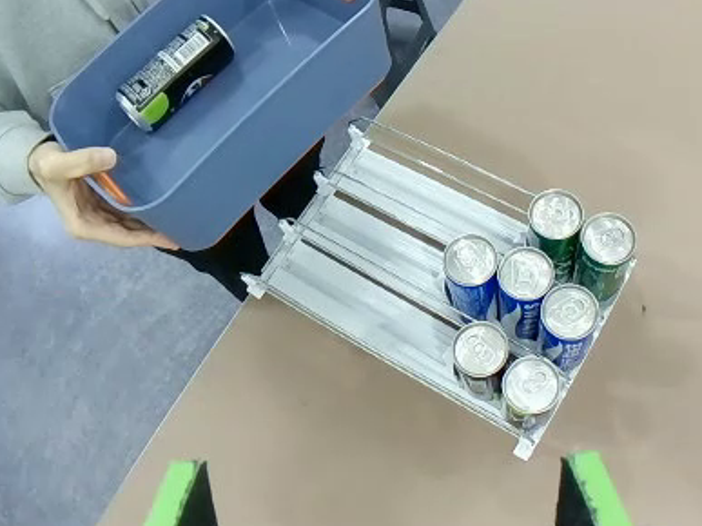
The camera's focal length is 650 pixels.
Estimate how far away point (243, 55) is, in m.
0.62
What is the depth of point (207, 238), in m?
0.54
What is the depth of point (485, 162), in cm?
78.4
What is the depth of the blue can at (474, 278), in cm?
58.6
